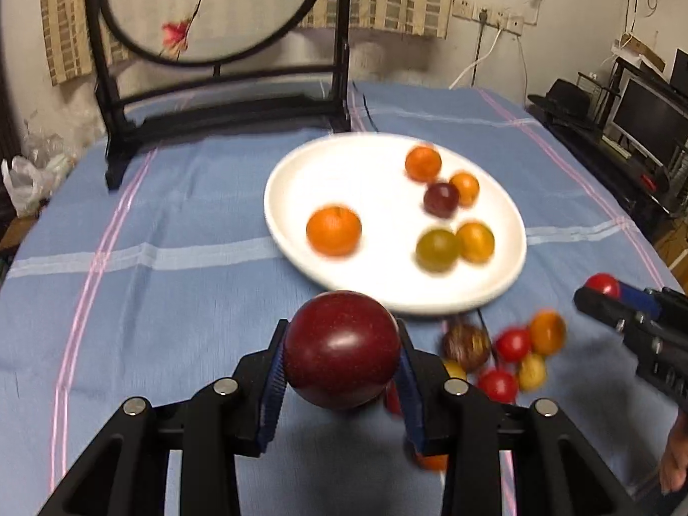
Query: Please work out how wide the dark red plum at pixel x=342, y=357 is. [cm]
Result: around 3.7 cm
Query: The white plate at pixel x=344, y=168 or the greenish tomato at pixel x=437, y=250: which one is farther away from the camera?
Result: the white plate
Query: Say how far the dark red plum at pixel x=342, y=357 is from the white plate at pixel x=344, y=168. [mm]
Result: around 292 mm
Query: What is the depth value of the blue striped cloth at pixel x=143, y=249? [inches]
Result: around 10.3 in
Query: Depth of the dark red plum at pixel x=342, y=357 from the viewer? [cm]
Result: around 8.6 cm
